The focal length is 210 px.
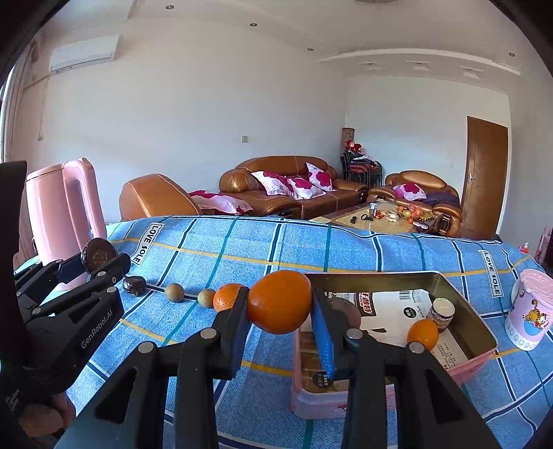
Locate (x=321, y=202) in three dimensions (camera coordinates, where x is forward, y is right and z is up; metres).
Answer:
(2.371, 0.484, 0.400)

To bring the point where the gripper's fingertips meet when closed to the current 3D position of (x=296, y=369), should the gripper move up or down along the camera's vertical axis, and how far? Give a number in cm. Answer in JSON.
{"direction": "down", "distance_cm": 5.5}

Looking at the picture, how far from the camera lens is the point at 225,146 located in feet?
7.780

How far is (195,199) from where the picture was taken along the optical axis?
131.9 centimetres

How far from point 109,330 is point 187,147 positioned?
2.407m

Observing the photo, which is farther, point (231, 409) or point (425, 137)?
point (425, 137)

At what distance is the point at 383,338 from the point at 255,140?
2.853 metres

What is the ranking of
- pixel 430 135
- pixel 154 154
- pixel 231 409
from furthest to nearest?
pixel 430 135
pixel 154 154
pixel 231 409

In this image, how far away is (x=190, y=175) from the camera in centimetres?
218.5

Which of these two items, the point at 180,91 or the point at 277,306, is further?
the point at 180,91

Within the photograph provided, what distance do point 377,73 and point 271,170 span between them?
3.190m

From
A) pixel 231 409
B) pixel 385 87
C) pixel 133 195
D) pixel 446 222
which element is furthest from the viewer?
pixel 385 87

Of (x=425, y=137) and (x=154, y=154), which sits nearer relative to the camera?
(x=154, y=154)

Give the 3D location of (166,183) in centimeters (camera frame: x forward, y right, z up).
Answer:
(107.3, -64.6, 31.3)

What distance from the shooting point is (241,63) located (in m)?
2.053

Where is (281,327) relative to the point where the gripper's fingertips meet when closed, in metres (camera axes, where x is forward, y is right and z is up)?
(-0.029, 0.000, -0.009)

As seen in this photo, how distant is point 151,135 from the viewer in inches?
67.45

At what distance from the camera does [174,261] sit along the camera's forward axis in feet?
1.016

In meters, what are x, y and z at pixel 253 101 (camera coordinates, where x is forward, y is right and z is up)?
(2.401, -0.338, 1.825)

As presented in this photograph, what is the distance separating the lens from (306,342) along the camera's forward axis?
19.7 centimetres

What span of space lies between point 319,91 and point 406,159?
2.050m

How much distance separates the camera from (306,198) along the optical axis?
2383mm

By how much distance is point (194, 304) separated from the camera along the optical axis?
0.245 m

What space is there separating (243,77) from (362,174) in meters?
2.538

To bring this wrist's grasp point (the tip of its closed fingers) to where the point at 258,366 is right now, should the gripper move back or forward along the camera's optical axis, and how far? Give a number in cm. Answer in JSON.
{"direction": "forward", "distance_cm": 4.1}

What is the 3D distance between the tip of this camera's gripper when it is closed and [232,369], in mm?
66

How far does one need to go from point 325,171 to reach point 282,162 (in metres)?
0.802
